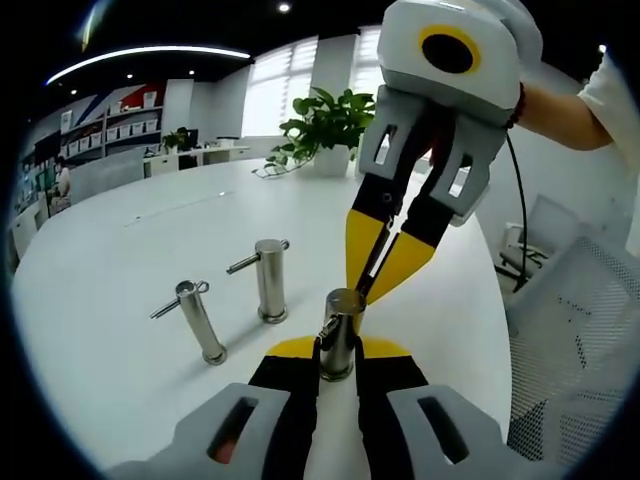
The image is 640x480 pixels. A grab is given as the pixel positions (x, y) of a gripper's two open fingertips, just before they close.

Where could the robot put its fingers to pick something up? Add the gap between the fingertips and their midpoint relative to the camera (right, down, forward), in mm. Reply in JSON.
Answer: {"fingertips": [[248, 277], [290, 290]], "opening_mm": 35, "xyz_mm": [-48, 29, 146]}

